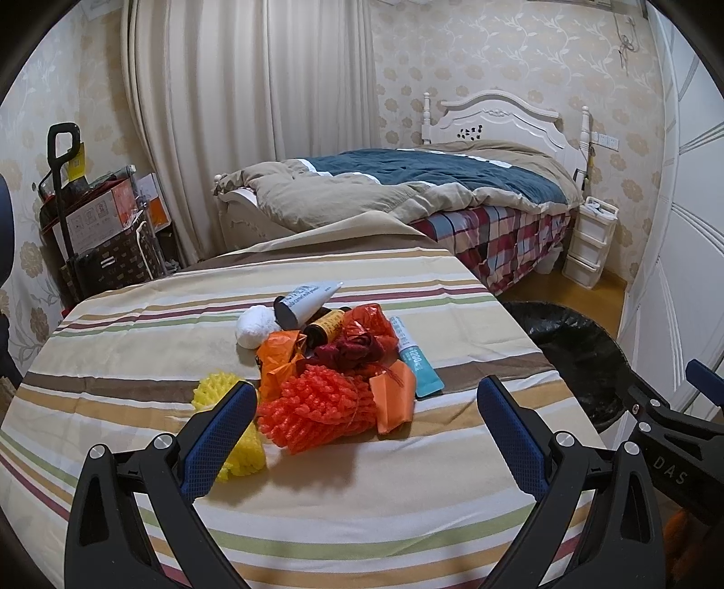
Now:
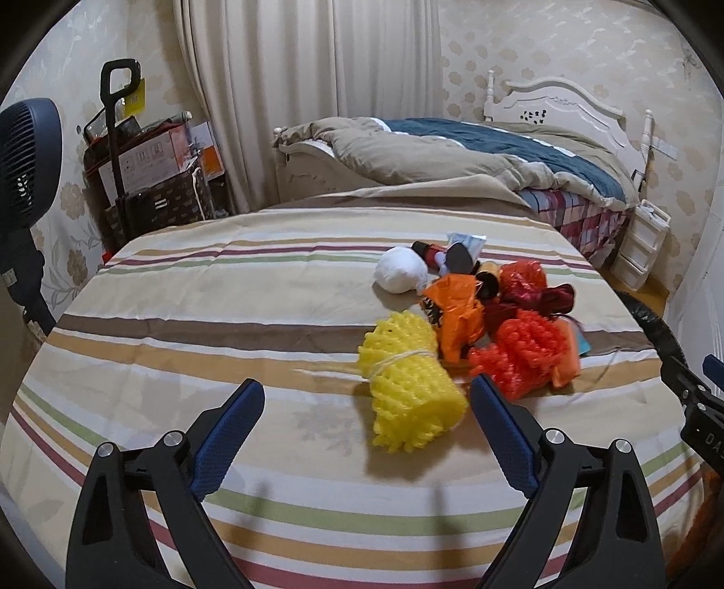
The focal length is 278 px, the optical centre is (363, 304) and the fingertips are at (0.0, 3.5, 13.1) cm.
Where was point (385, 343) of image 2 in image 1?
[202, 398]
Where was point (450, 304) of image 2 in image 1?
[267, 360]
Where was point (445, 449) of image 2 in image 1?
[260, 484]
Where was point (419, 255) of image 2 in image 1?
[273, 311]
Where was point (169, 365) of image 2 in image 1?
[97, 414]
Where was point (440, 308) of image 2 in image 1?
[262, 364]
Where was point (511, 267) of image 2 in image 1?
[350, 315]
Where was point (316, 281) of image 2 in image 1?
[196, 341]
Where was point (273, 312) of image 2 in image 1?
[162, 370]
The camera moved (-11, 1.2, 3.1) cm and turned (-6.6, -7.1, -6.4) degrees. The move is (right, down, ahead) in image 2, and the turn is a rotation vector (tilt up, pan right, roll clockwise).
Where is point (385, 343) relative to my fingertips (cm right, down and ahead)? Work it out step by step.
Match in image 1: (202, 398)
Lens distortion: too large to triangulate
Depth by eye: about 15.1 cm
Right of the camera = (x - centre x) * depth / focal length = (385 - 363) * 15.1 / 278 = 1.2 cm
Down from the camera = (y - centre y) * depth / focal length = (343 - 304) * 15.1 / 278 = 2.1 cm
From the fingertips = (right, down, depth) - fingertips = (1.2, 2.1, 15.1) - (0.0, 3.5, 13.1) = (1.2, -1.4, 2.0) cm
Between the fingers? no
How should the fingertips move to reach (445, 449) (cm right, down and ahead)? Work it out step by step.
Match in image 1: (260, 484)
Lens distortion: too large to triangulate
Depth by eye: about 14.0 cm
Right of the camera: about 4.7 cm
Down from the camera: about 8.4 cm
From the fingertips = (right, down, depth) - fingertips = (4.7, 8.4, 14.0) - (0.0, 3.5, 13.1) = (4.7, 4.9, 0.9) cm
Between the fingers? no
